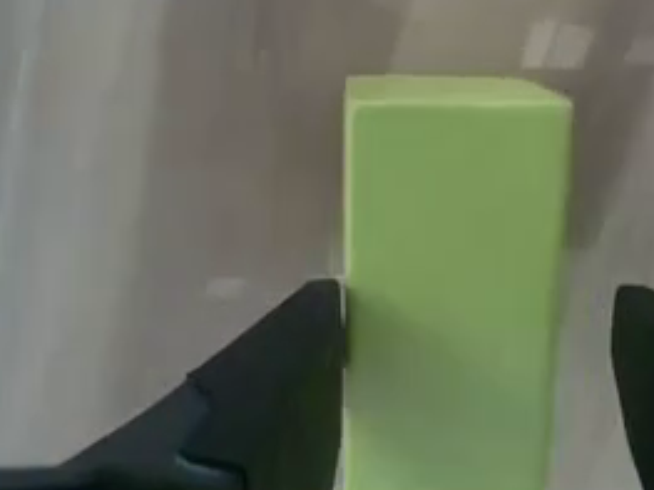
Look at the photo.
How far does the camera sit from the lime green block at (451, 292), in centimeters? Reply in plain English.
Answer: The distance from the camera to the lime green block at (451, 292) is 10.0 centimeters.
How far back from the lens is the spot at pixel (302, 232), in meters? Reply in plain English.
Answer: The camera sees the spot at pixel (302, 232) at a depth of 0.148 meters.
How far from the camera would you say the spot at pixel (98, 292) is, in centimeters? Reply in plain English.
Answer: The spot at pixel (98, 292) appears at a camera distance of 15.6 centimeters.
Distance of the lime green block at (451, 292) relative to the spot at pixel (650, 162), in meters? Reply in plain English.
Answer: The 3D distance between the spot at pixel (650, 162) and the lime green block at (451, 292) comes to 0.060 meters.
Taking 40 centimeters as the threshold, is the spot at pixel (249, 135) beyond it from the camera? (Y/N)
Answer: N
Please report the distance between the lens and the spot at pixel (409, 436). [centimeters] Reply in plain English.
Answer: From where the picture was taken, the spot at pixel (409, 436) is about 10.5 centimeters away.
